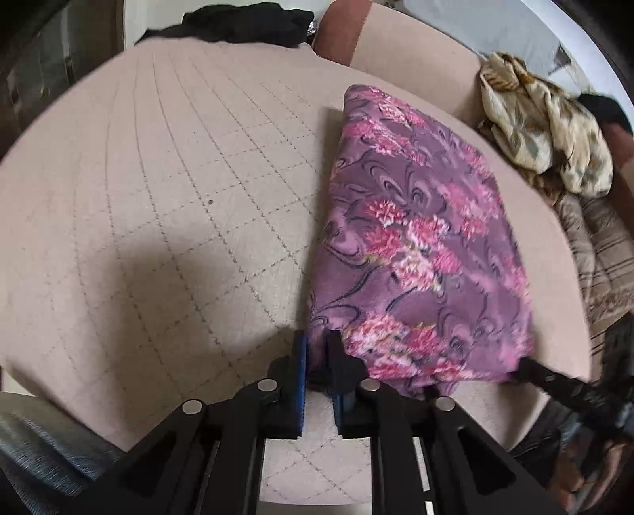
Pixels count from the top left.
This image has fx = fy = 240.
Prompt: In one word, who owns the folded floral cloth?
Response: Unknown

Prompt: How far does the camera sit from the quilted cushion at [159, 198]? Use centimetres. Round it. Return JSON.
Response: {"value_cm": 15}

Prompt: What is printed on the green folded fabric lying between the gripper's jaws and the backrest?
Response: It's purple, with pink flowers

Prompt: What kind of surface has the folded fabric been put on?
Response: A beige quilted seat or cushion

Prompt: please estimate depth for the purple floral garment at [420, 238]
Use centimetres. Round it. Return JSON.
Response: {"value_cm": 15}

